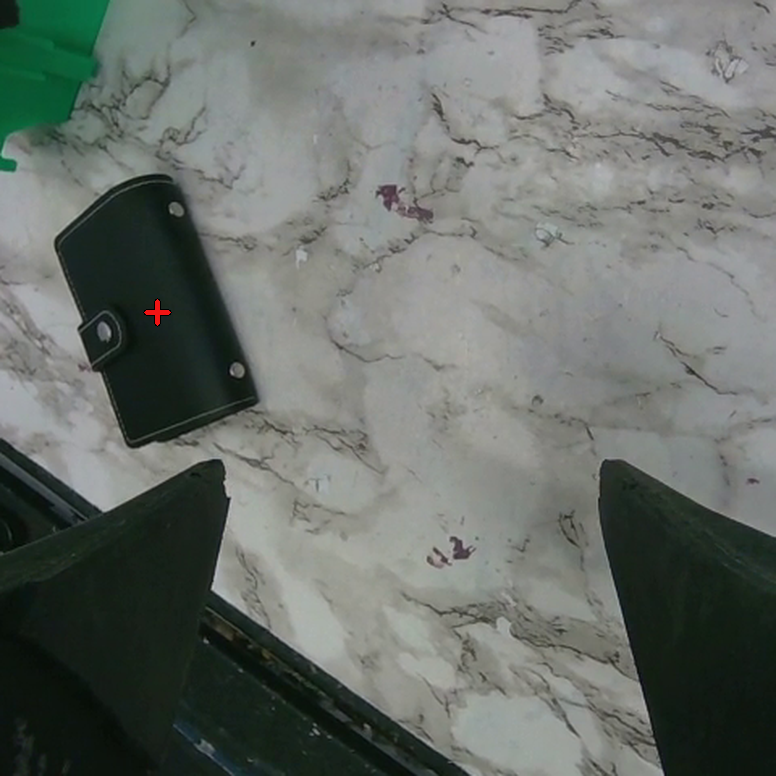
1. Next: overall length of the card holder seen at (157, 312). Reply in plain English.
The maximum extent of the card holder seen at (157, 312) is roughly 10.5 cm.
